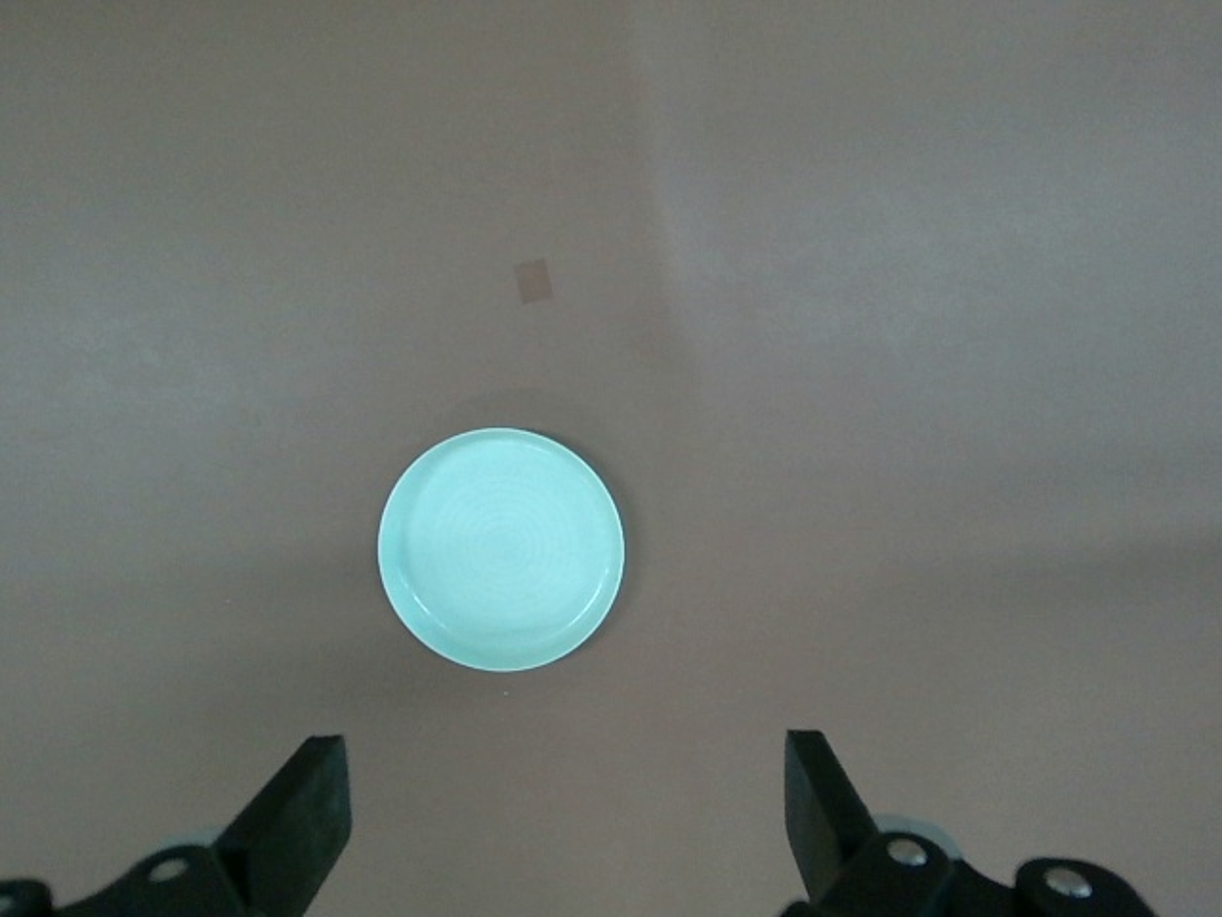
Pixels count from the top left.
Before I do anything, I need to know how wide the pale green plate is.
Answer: 18.6 cm
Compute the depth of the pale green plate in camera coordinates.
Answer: 56.8 cm
